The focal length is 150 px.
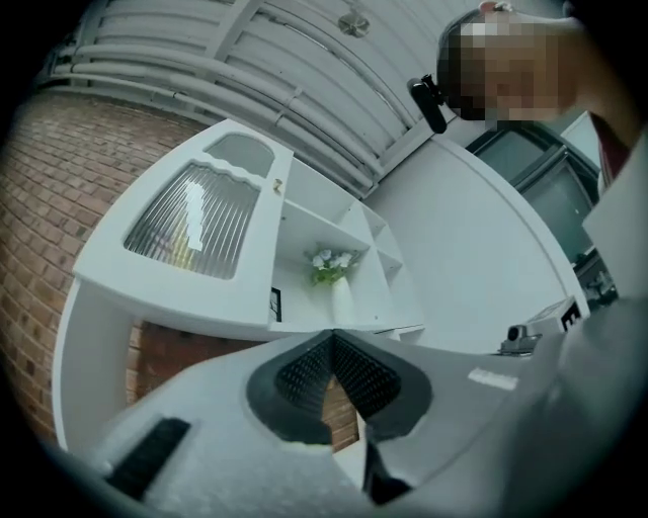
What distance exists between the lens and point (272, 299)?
1.504 ft

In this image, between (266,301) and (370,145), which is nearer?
(266,301)

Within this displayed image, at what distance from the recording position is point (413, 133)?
3.690 feet

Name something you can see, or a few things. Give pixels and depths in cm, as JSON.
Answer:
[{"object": "door", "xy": [191, 228], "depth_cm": 20.6}]

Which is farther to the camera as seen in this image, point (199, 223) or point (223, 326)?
point (199, 223)

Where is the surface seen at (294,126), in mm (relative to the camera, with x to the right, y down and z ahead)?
(-225, -920, 869)

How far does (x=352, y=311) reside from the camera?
0.49m

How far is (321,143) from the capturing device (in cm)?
99.2

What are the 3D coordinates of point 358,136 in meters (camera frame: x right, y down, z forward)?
(0.321, -1.196, 1.253)

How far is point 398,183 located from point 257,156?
131.9cm

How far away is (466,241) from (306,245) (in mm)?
952

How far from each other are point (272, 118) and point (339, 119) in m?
0.67

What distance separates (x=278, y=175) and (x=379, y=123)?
56.86 inches

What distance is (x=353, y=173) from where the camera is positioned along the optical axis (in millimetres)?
1199

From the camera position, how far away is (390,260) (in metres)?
0.70

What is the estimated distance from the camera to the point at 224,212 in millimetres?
256

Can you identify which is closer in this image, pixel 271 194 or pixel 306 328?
pixel 306 328

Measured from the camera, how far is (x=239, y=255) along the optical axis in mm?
232
